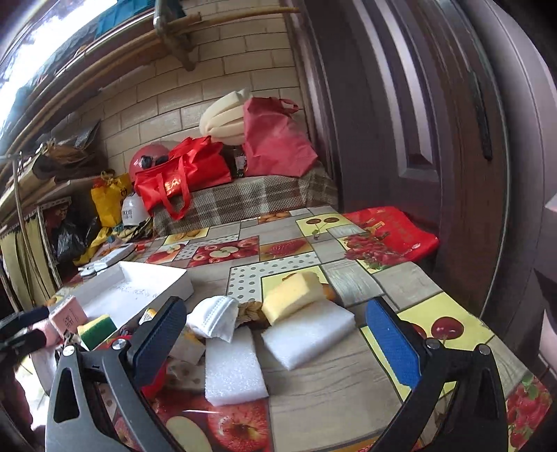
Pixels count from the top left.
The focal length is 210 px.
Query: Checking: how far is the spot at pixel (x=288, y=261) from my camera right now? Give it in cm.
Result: About 38.5 cm
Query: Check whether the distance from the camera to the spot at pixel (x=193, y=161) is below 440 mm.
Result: No
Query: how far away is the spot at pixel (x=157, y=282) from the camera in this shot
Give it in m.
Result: About 0.356 m
